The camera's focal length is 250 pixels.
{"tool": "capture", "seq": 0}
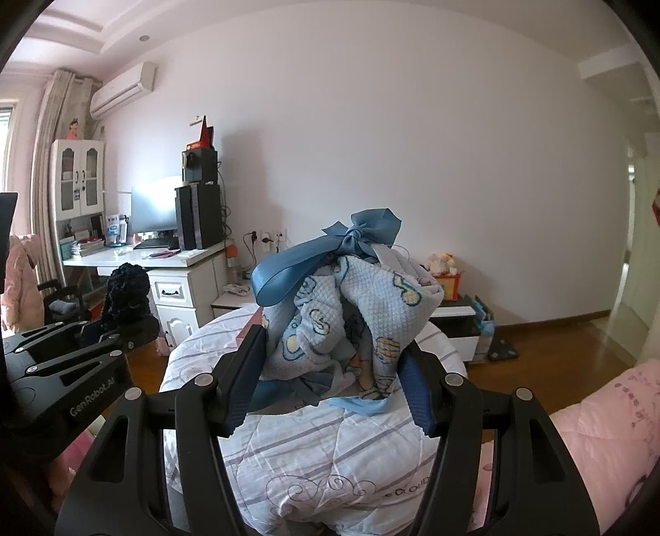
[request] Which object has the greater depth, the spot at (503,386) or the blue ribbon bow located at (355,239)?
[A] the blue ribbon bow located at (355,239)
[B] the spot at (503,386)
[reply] B
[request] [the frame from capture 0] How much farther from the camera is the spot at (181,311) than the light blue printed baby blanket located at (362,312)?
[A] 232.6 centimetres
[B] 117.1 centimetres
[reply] B
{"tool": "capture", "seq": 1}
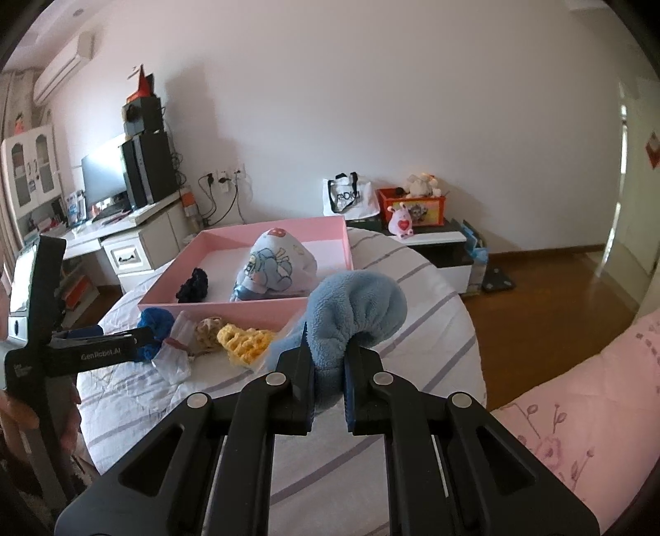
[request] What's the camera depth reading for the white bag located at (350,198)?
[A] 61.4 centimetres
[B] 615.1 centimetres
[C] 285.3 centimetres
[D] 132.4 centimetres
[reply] D
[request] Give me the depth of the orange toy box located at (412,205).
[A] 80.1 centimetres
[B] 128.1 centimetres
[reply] B
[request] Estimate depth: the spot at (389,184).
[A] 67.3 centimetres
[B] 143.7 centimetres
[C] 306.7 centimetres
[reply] B
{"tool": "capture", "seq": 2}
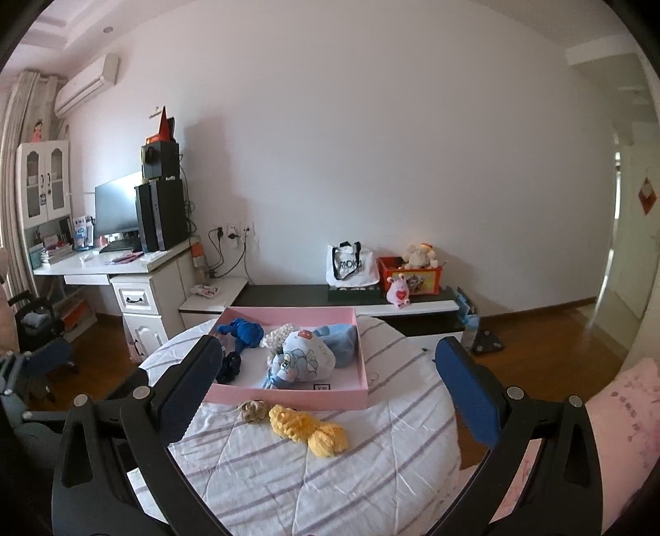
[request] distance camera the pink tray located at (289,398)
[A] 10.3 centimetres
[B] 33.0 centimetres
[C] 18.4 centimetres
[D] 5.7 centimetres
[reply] B
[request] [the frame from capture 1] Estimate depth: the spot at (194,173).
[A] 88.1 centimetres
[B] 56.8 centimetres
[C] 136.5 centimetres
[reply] C
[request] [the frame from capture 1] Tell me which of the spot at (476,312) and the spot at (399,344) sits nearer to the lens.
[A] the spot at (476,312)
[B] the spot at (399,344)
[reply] B
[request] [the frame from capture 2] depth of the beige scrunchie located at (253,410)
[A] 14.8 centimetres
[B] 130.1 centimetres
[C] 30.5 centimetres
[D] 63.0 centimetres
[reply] C
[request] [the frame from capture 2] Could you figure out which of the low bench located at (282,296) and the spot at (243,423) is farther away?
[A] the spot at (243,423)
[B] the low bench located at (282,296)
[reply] B
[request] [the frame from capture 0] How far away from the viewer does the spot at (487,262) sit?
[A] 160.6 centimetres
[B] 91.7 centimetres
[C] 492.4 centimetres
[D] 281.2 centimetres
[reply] A
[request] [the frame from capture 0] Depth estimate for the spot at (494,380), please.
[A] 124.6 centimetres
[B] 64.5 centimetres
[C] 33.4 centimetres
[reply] A
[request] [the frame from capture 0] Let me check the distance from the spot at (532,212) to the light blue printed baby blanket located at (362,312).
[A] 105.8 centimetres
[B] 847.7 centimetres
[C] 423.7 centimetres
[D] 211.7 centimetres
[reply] D
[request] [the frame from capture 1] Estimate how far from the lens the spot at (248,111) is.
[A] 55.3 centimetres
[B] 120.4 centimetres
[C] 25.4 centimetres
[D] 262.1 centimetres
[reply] B
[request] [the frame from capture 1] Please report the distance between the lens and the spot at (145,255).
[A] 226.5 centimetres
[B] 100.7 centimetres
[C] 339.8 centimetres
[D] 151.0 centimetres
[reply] B
